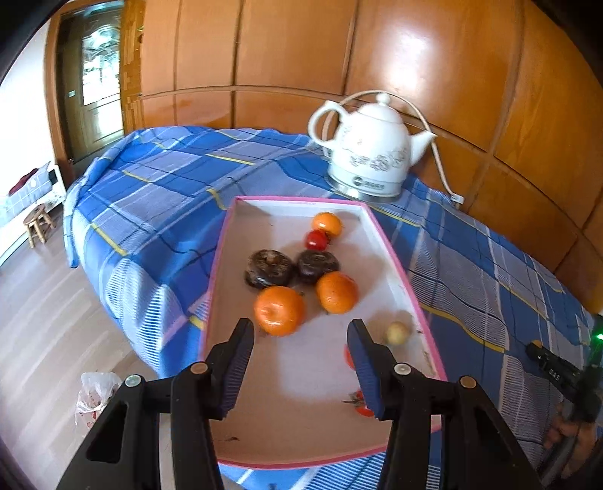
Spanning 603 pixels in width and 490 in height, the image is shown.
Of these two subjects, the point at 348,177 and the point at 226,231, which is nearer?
the point at 226,231

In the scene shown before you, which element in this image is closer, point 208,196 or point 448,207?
point 208,196

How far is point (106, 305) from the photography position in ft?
0.782

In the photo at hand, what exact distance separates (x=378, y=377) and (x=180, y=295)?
0.616 feet

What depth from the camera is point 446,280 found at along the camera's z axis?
0.870ft

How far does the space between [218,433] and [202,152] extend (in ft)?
1.902

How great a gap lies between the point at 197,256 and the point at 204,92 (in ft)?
2.566

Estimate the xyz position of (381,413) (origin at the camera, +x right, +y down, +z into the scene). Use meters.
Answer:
(0.027, 0.050, 0.062)

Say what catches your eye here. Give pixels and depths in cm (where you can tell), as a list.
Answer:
- white electric kettle [371, 155]: 33.7 cm
- pink-rimmed white tray [381, 234]: 27.3 cm
- small pale fruit [397, 333]: 18.5 cm
- plastic bag [96, 396]
- stool [38, 222]

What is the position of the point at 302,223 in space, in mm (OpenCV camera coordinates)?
(3, -54, 315)

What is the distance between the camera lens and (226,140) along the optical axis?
57.9 cm

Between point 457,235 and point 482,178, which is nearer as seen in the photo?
point 457,235

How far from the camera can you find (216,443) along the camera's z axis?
0.399 ft

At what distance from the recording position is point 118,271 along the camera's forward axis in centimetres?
21.8

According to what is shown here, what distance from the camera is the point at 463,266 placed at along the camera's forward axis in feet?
0.976

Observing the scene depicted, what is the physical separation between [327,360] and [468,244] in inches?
13.87

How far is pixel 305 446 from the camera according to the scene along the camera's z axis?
0.423 feet

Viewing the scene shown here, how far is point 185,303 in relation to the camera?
200mm
